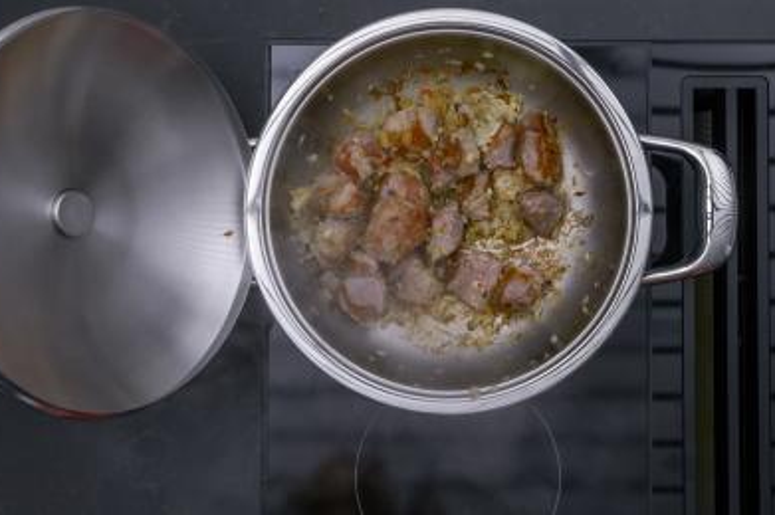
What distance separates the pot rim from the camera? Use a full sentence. The pot rim lies at roughly 69 cm from the camera.
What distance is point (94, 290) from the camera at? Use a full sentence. From where the picture was taken, point (94, 290) is about 71 cm away.
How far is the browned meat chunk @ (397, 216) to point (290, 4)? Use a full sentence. Point (290, 4) lies at a distance from the browned meat chunk @ (397, 216) of about 20 cm.
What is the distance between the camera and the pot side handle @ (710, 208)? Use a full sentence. The distance between the lens and the pot side handle @ (710, 208) is 70 cm.
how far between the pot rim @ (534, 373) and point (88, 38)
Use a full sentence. From the pot rim @ (534, 373) to point (88, 38) it is 35 cm.
